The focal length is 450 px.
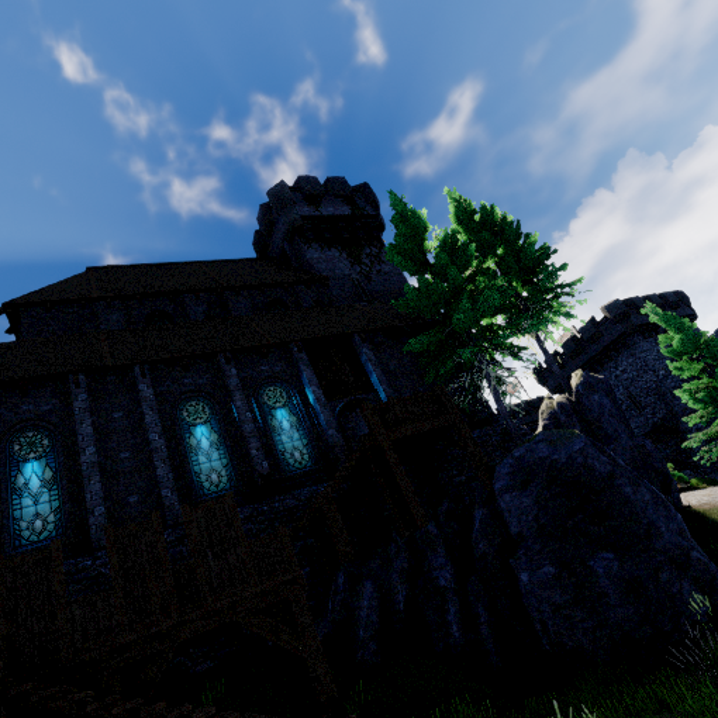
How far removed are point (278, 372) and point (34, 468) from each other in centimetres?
862

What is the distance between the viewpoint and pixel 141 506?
13284 millimetres

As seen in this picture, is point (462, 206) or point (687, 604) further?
point (462, 206)

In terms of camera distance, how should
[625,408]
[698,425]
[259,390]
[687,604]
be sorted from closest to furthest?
[687,604] < [259,390] < [698,425] < [625,408]

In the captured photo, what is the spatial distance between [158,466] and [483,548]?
10408 millimetres

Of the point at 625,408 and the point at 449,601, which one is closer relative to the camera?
the point at 449,601

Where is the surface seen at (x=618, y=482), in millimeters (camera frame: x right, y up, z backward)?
(7423, -3548, -13307)

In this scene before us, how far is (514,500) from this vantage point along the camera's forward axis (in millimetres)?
13466

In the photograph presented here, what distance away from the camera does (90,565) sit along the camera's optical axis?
37.8ft

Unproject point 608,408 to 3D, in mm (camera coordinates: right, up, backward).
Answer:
(10133, -2050, -18950)

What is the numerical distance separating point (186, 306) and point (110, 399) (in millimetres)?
8001

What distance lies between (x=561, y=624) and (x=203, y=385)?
13553mm

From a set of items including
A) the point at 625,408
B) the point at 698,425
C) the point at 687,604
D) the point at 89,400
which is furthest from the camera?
the point at 625,408

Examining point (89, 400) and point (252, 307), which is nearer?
point (89, 400)

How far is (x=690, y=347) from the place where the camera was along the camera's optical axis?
83.4 ft

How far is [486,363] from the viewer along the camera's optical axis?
680 inches

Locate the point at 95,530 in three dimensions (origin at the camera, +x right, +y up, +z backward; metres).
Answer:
(-7.43, -4.80, -12.12)

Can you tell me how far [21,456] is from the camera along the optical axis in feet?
42.6

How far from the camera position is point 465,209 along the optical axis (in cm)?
2571

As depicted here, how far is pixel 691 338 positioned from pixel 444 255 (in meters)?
16.5

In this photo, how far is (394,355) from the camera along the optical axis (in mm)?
20578

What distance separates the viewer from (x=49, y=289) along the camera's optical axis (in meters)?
20.6

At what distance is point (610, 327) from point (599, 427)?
26.9 meters
